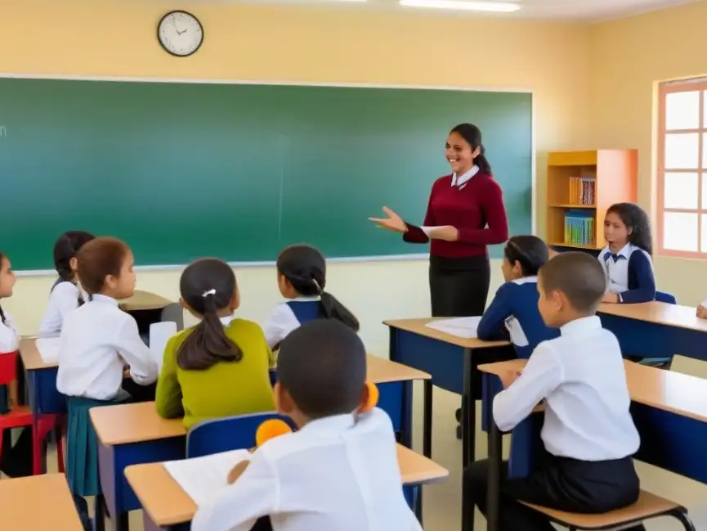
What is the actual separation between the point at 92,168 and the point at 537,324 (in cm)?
356

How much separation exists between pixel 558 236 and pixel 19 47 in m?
4.33

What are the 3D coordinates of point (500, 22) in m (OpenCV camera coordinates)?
(1.18, -1.94, 6.91)

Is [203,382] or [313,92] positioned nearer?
[203,382]

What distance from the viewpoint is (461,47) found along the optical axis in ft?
22.3

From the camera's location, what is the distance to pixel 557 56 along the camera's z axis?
716 centimetres

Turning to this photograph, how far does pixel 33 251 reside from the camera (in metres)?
5.78

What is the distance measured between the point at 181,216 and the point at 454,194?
2383 millimetres

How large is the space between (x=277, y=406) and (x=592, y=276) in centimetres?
121

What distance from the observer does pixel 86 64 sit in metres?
5.80

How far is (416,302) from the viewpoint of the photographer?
6.83 meters

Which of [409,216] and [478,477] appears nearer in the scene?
[478,477]

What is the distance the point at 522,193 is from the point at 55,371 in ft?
15.3

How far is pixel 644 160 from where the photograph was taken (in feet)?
22.1

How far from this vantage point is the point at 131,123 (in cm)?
592

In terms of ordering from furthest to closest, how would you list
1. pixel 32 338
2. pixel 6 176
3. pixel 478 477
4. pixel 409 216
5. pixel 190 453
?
pixel 409 216, pixel 6 176, pixel 32 338, pixel 478 477, pixel 190 453

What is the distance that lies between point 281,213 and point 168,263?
0.89m

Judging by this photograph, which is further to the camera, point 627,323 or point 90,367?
point 627,323

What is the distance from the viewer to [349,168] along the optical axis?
6473mm

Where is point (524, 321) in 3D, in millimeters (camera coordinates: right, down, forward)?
(693, 226, 3491)

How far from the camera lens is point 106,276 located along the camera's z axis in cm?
295

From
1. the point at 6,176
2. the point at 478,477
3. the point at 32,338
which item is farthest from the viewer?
the point at 6,176

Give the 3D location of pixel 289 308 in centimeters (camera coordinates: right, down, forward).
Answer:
(-23, 16, 315)
